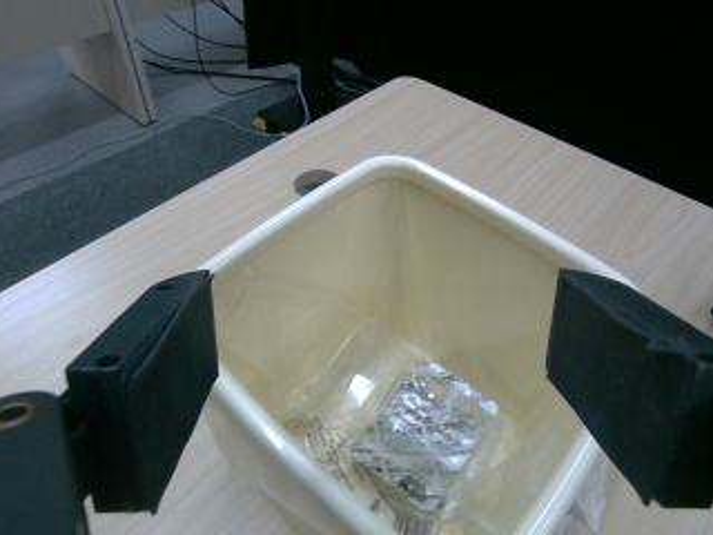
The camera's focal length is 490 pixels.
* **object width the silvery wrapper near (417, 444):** 83 mm
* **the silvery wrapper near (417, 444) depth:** 295 mm
